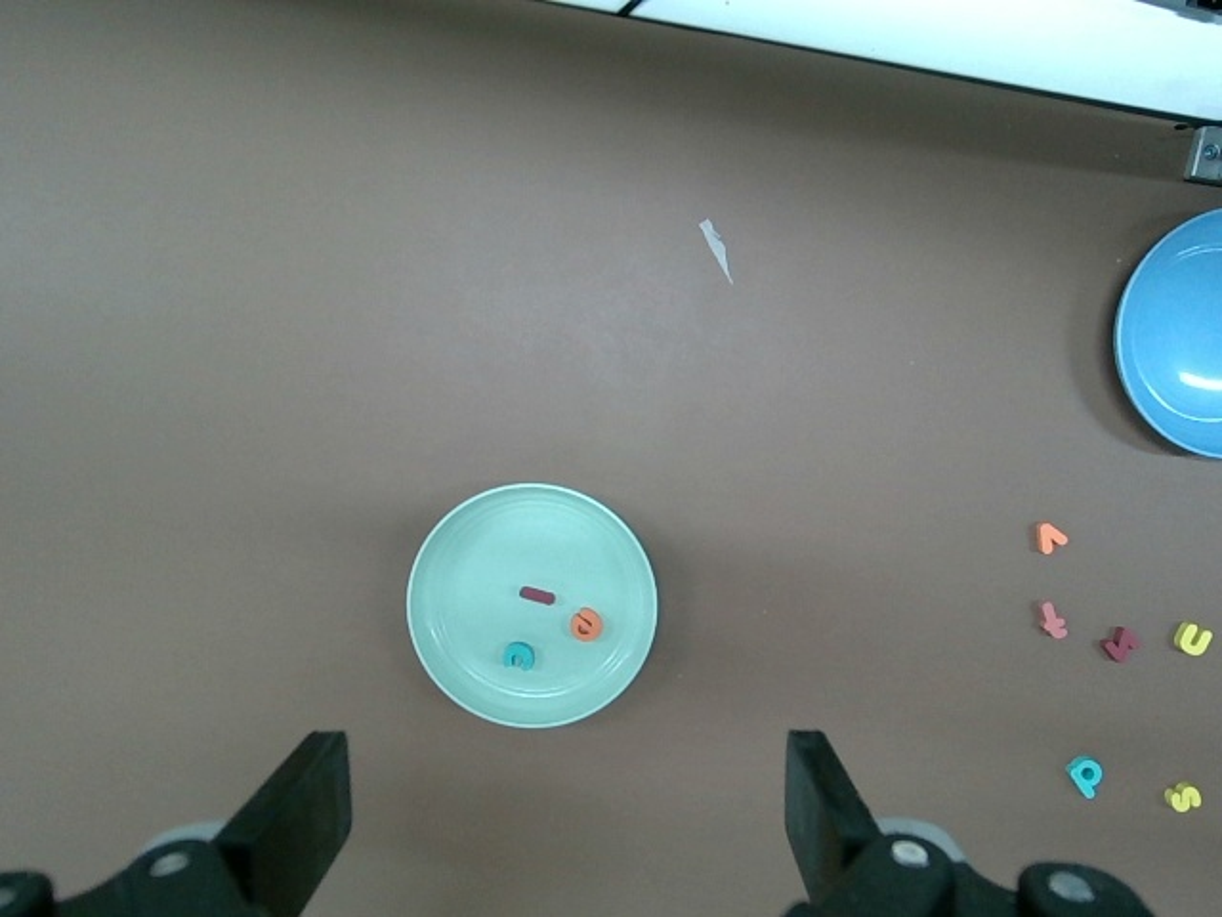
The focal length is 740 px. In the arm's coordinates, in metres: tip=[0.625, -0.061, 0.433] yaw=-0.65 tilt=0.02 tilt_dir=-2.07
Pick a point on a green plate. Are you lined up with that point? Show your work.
Green plate: pixel (541, 535)
Spot straight below the gripper: (603, 485)
Offset right in the picture ≈ -0.051 m
Offset up in the picture ≈ -0.039 m
Picture right, in the arm's axes = (cos(yaw), sin(yaw)) = (cos(-0.65), sin(-0.65)) = (0.796, -0.605)
Picture up, in the arm's axes = (-sin(yaw), cos(yaw)) = (0.605, 0.796)
Move = offset right × picture right + offset up × picture up = -0.051 × (0.796, -0.605) + (-0.039) × (0.605, 0.796) = (-0.064, 0.000) m
New position = tip + move = (0.625, -0.061) + (-0.064, 0.000) = (0.561, -0.061) m
Length of the move = √((-0.064)² + 0.000²) = 0.064 m
Lined up (within 0.02 m)? 0.064 ≥ 0.02, so no
